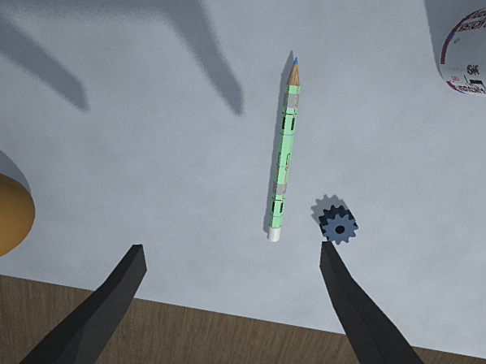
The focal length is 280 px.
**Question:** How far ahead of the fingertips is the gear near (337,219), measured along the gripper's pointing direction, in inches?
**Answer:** 2.8 inches.

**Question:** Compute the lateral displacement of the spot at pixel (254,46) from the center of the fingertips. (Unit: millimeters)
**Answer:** Right: 13 millimeters.

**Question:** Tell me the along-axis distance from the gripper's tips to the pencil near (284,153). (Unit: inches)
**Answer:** 3.1 inches.

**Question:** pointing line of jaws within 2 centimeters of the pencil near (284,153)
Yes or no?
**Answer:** No.

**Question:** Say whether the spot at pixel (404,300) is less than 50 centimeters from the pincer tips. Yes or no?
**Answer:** Yes.

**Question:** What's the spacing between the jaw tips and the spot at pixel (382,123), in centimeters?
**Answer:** 14.6 centimeters.

